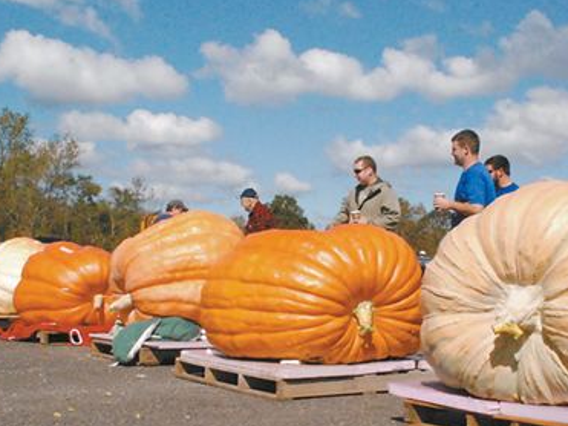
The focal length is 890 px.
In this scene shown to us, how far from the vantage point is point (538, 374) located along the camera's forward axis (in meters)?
4.51

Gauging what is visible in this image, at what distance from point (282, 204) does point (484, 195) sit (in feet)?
179

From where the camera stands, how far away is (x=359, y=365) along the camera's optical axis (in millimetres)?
6485

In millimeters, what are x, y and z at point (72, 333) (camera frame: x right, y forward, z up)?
(-2312, 9825, -1318)

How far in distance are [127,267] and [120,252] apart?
0.27 m

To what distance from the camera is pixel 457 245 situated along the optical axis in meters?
5.00

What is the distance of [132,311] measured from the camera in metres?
8.65

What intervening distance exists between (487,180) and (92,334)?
14.6 ft

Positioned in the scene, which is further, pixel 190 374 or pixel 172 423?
pixel 190 374

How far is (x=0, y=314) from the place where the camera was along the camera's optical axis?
1149 cm

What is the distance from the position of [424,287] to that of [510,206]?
71 centimetres

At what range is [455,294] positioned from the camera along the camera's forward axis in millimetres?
4894

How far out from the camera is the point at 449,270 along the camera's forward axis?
4.98 metres

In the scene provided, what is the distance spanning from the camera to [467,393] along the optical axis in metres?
5.11

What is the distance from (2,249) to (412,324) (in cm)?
694

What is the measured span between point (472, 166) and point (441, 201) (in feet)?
1.53

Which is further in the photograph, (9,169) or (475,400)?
(9,169)

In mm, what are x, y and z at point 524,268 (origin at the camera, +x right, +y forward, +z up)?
(1251, 4565, -291)

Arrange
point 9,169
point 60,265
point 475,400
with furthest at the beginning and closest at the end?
point 9,169 > point 60,265 > point 475,400

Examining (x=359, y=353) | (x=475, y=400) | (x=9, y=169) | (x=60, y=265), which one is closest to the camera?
(x=475, y=400)

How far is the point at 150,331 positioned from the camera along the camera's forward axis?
8.12 meters

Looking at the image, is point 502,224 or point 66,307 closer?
point 502,224

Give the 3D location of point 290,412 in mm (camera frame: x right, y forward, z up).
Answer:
(40, 5604, -1263)
